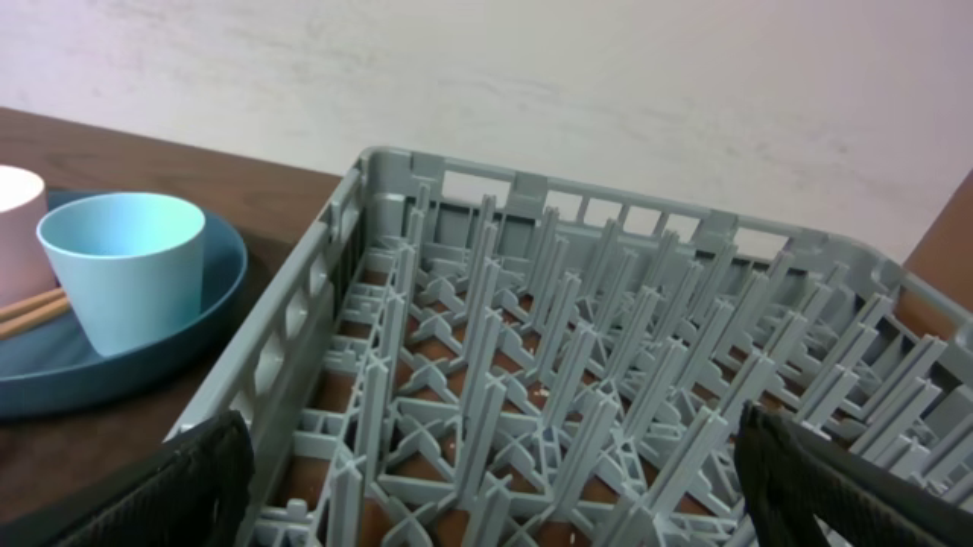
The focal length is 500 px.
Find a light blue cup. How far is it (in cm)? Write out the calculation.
Pixel: (119, 237)
Opposite edges: (106, 195), (171, 332)
Size in pixels = √((171 - 106)² + (332 - 195)²) = 152 px
True size ≈ 8.9 cm
Depth = focal length × true size / size in pixels = 500 × 8.9 / 152 = 29.3 cm
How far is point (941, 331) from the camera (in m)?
0.403
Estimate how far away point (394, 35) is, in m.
0.523
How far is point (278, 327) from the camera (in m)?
0.235
